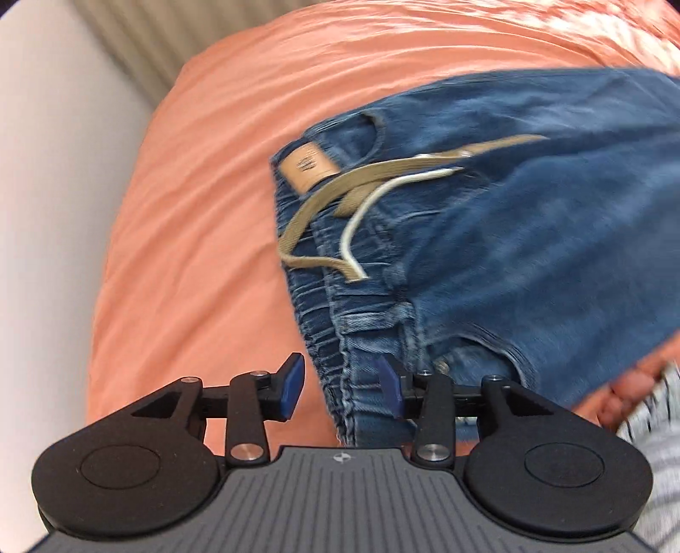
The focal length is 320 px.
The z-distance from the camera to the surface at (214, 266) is 11.6 in.
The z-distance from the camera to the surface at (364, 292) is 8.3 in.
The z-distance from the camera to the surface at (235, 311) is 10.5 in.
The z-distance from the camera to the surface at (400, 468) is 2.2 in.
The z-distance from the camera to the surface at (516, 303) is 7.0 in.
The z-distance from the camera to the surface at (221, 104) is 18.2 in.
